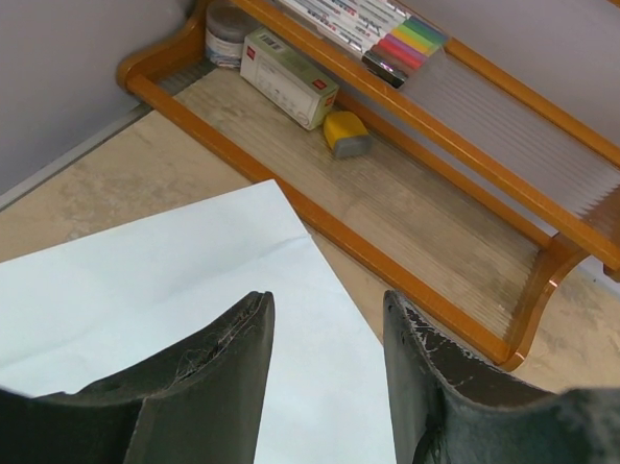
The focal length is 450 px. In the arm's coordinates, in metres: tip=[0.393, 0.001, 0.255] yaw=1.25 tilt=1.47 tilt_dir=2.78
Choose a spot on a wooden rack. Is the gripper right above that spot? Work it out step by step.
Wooden rack: at (602, 221)
Where the gripper would land: (229, 435)
Gap right in the picture ≈ 0.262 m
Gap up in the picture ≈ 0.151 m
Picture right, in the arm's axes = (cos(yaw), sin(yaw)) = (cos(1.25), sin(1.25)) = (0.315, 0.949)
Picture up, in the arm's axes = (-sin(yaw), cos(yaw)) = (-0.949, 0.315)
Move = gap right × picture right + gap up × picture up = 0.262 × (0.315, 0.949) + 0.151 × (-0.949, 0.315) = (-0.061, 0.296) m
New position = tip + move = (0.393, 0.001) + (-0.061, 0.296) = (0.332, 0.297) m
Length of the move = √((-0.061)² + 0.296²) = 0.302 m
Lined up (within 0.02 m)? 0.302 ≥ 0.02, so no
